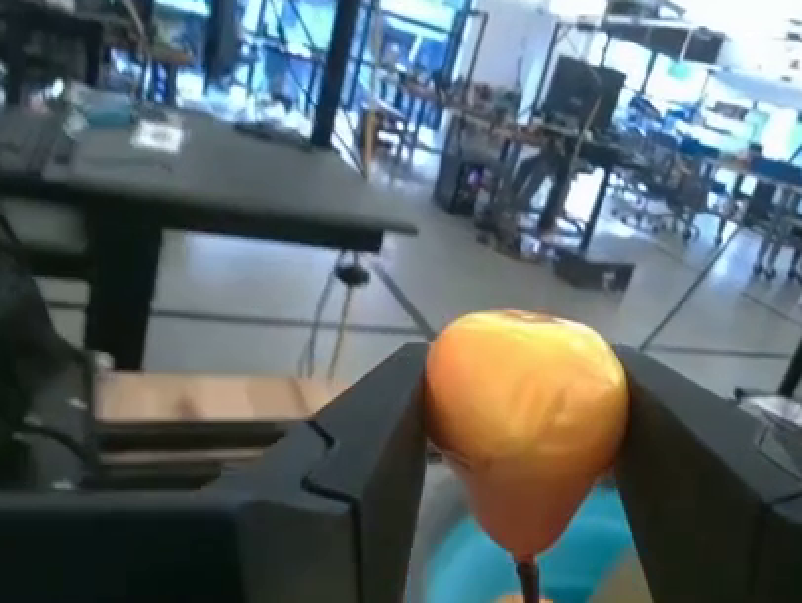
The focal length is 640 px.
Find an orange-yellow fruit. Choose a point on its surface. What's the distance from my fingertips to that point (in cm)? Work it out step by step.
Where the fingertips would meet: pixel (530, 369), depth ≈ 10.9 cm
Orange-yellow fruit: pixel (524, 408), depth ≈ 8.9 cm
Forward = object depth - fingertip depth = 8.9 - 10.9 = -2.0 cm
Right of the fingertips ≈ -0.3 cm
Down from the fingertips ≈ 0.2 cm
Straight-line distance = sqrt(forward^2 + right^2 + down^2) = sqrt((-2.0)^2 + (-0.3)^2 + 0.2^2) = 2.0 cm
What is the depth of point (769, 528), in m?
0.058
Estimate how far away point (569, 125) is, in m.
4.486
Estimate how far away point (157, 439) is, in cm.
53.8
